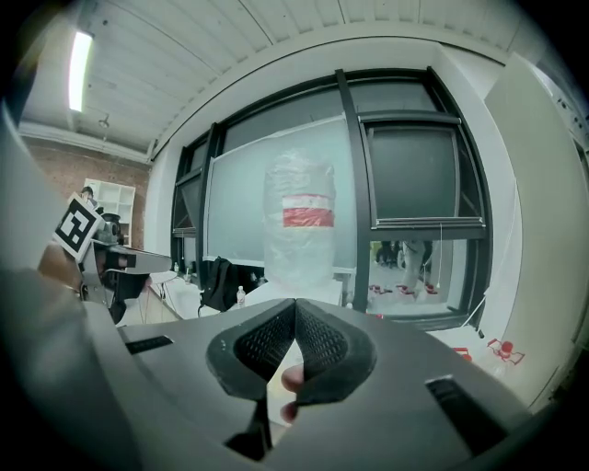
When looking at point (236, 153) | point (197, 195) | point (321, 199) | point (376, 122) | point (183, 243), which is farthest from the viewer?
point (183, 243)

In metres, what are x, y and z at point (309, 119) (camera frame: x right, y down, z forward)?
(0.126, -1.044, 1.102)

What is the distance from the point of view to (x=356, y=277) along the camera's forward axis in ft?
2.598

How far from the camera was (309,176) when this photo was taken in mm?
393

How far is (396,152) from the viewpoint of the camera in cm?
79.1

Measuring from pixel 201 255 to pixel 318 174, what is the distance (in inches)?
65.19

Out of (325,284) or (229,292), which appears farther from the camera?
(229,292)

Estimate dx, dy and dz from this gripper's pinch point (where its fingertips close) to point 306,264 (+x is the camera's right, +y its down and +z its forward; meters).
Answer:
(0.038, 0.047, 0.290)

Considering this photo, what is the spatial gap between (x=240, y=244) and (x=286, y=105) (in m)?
1.557

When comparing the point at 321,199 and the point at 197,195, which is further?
the point at 197,195

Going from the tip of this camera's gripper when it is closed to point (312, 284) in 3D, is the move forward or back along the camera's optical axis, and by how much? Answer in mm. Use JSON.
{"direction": "forward", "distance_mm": 314}

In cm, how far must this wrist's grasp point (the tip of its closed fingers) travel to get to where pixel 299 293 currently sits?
34.4

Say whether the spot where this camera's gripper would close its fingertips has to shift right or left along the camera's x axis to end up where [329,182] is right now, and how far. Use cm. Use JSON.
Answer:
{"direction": "right", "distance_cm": 11.6}

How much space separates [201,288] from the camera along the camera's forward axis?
54.63 inches

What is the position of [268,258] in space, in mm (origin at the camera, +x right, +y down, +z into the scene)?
(-92, 92, 449)

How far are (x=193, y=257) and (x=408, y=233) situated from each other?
2.371m

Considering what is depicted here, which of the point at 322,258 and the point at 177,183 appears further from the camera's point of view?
the point at 177,183

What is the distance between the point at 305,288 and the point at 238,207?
1.140 meters

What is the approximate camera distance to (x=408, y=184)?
2.480 ft

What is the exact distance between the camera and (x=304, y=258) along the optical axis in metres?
0.397

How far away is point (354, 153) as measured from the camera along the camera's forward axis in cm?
82.4

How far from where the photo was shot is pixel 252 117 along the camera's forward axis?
140.0cm

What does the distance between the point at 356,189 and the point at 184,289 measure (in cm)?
204.2

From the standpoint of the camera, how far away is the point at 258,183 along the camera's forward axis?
1.219m

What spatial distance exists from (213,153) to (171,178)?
102.2 cm

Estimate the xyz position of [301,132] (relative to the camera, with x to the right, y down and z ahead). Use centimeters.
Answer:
(4.5, -85.1, 107.3)

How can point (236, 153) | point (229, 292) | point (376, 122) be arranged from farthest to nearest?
point (236, 153)
point (229, 292)
point (376, 122)
